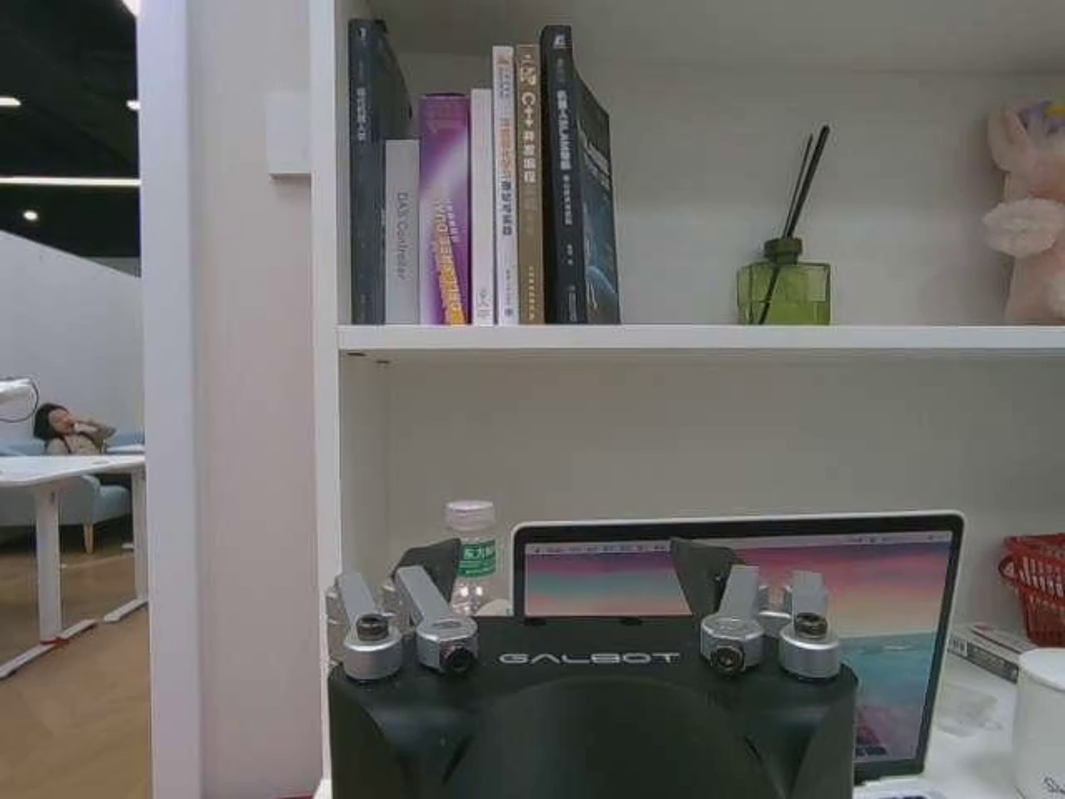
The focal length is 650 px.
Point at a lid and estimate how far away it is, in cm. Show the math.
Pixel: (468, 515)
Endpoints: (446, 516), (495, 516)
Apparent size = 495 - 446 = 49 px
Physical size ≈ 3.8 cm
Depth = focal length × physical size / apparent size = 650 × 3.8 / 49 = 50.4 cm
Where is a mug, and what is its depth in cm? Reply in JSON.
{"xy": [1040, 683], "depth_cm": 43.7}
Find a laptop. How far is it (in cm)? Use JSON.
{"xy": [889, 565], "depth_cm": 41.7}
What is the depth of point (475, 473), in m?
0.710
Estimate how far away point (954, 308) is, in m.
0.752
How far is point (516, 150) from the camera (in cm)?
52.2
